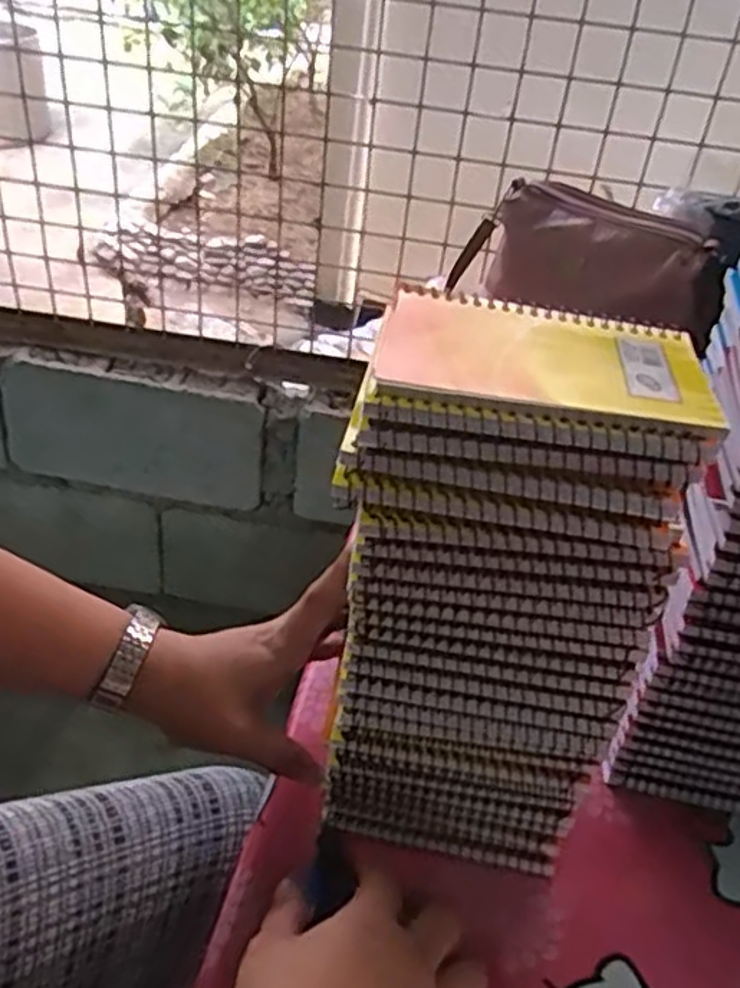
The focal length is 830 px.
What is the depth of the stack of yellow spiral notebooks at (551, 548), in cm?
40.6
